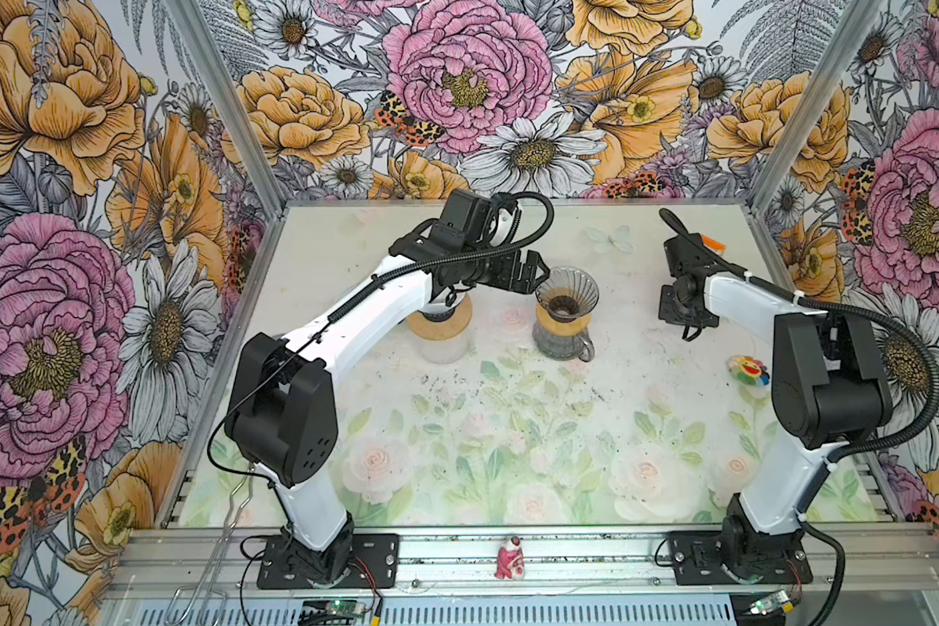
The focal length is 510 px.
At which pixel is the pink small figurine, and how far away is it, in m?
(511, 559), 0.717 m
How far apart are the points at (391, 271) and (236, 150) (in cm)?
72.6
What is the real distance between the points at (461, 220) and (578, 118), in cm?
54.8
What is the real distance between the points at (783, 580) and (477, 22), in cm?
103.1
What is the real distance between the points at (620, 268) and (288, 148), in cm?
80.1
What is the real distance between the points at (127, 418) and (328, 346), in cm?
52.1
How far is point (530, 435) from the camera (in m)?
0.88
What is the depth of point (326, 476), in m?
0.58
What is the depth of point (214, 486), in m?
0.82
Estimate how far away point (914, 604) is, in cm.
74.2
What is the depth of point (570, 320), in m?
0.90
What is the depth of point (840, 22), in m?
0.94
